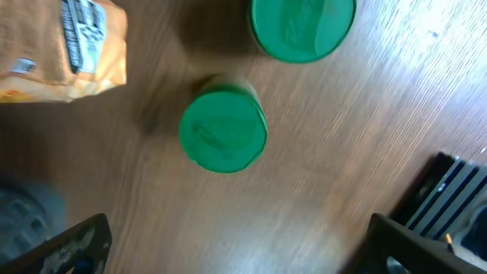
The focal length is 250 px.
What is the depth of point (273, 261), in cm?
34.8
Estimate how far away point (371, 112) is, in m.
0.27
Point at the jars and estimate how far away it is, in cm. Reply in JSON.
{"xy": [223, 131], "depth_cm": 18.3}
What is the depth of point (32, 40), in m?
0.13
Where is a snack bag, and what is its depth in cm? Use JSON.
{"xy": [65, 46], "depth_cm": 16.5}
